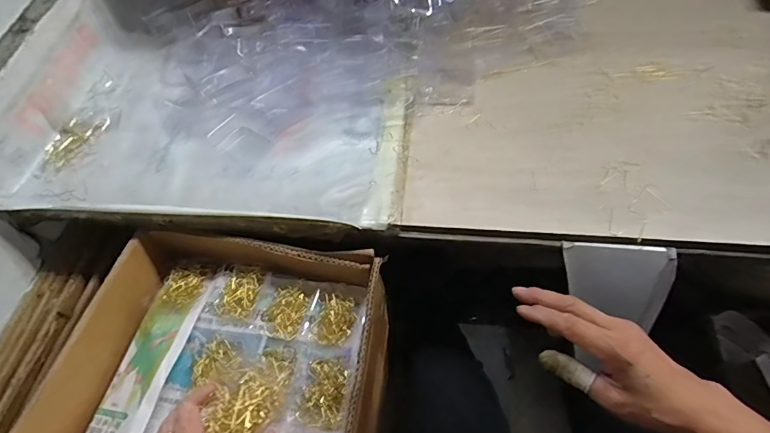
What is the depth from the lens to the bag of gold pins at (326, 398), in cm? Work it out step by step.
Edges: (334, 358), (315, 427)
Physical size across the line of sight ≈ 7.7 cm
Size in pixels = √((334 − 315)² + (427 − 358)²) = 72 px
Focal length ≈ 430 px
Depth = focal length × physical size ÷ size in pixels = 430 × 7.7 ÷ 72 = 46.0 cm
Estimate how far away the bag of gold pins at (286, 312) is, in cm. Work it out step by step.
Edges: (299, 284), (277, 338)
Physical size across the line of sight ≈ 7.0 cm
Size in pixels = √((299 − 277)² + (338 − 284)²) = 58 px
Depth = focal length × physical size ÷ size in pixels = 430 × 7.0 ÷ 58 = 51.9 cm
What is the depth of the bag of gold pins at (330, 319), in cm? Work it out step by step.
Edges: (341, 294), (326, 346)
Physical size across the line of sight ≈ 6.3 cm
Size in pixels = √((341 − 326)² + (346 − 294)²) = 54 px
Depth = focal length × physical size ÷ size in pixels = 430 × 6.3 ÷ 54 = 50.2 cm
